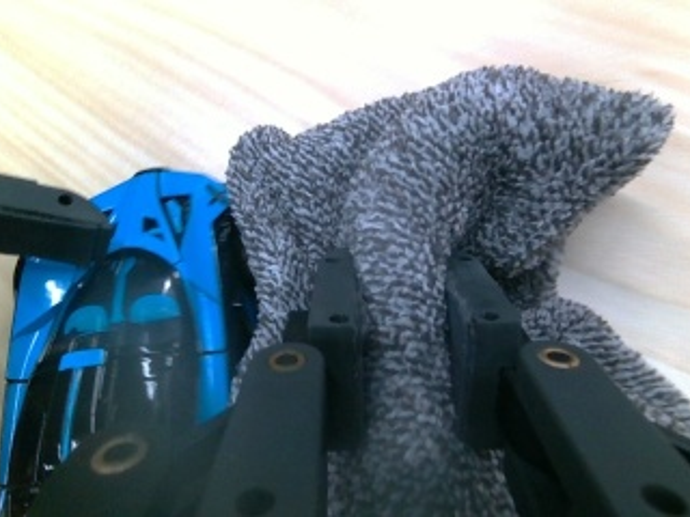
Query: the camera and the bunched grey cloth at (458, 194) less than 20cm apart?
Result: Yes
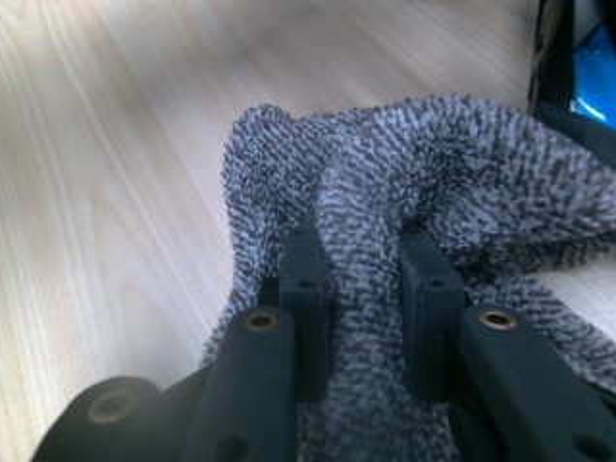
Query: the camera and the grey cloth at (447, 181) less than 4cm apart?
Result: No
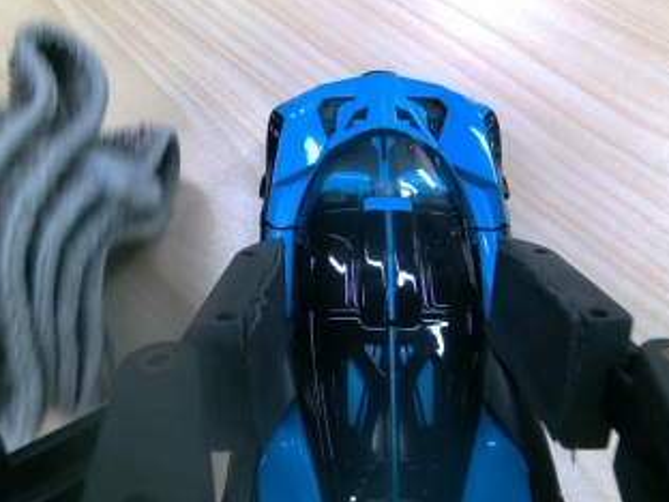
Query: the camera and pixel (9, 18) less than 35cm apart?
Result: Yes
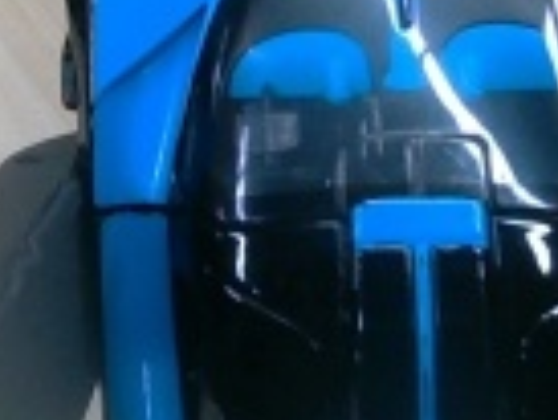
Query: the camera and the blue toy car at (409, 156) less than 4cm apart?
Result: No
